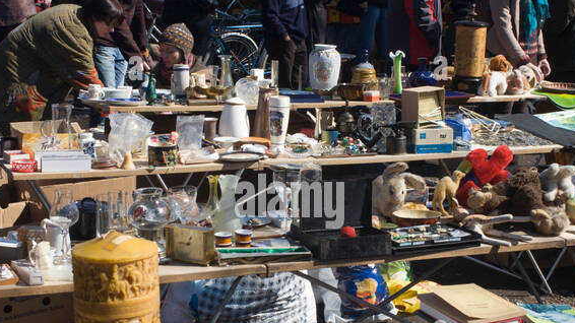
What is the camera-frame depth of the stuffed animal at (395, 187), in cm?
467.2
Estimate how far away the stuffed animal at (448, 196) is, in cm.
474.6
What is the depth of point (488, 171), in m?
4.773
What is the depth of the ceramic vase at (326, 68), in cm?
715.6
